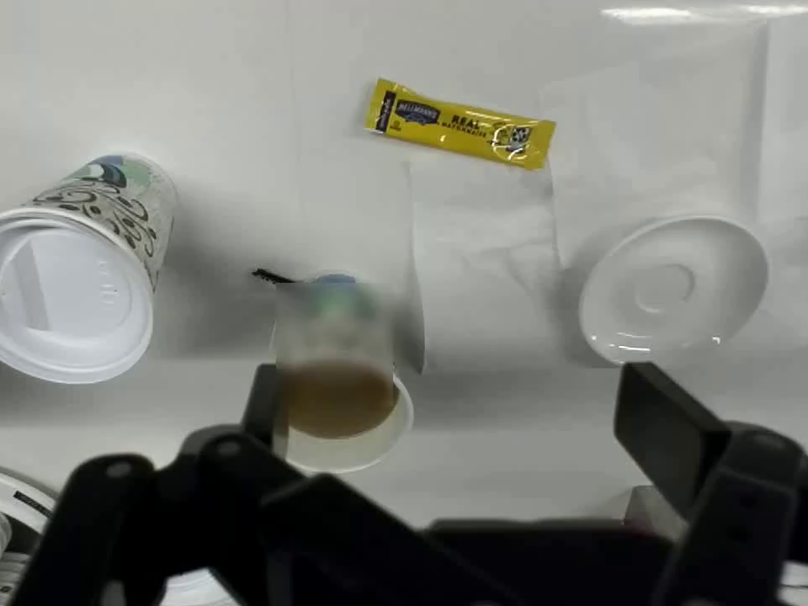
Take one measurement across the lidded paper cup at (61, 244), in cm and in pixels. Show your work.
Physical size ≈ 11.0 cm
Opposite edges: (36, 378), (75, 170)
Apparent size = sqrt((75 - 36)^2 + (378 - 170)^2) = 212 px
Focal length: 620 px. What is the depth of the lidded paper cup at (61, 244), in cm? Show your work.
Distance from the camera = focal length * physical size / apparent size = 620 * 11.0 / 212 = 32.2 cm
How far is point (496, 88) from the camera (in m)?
0.352
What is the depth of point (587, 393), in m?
0.477
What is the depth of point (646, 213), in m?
0.393
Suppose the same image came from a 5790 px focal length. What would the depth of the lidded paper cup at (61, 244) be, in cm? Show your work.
Distance from the camera = focal length * physical size / apparent size = 5790 * 11.0 / 212 = 300.4 cm
